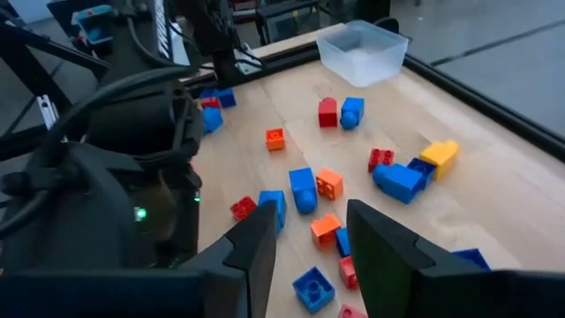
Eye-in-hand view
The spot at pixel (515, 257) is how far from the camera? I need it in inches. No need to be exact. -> 12
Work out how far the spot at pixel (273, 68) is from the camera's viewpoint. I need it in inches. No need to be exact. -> 27
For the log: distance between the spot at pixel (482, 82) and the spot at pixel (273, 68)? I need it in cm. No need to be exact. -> 198
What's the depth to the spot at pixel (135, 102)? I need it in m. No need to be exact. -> 0.21
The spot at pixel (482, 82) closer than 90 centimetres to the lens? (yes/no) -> no
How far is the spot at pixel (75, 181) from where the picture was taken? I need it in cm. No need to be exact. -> 13
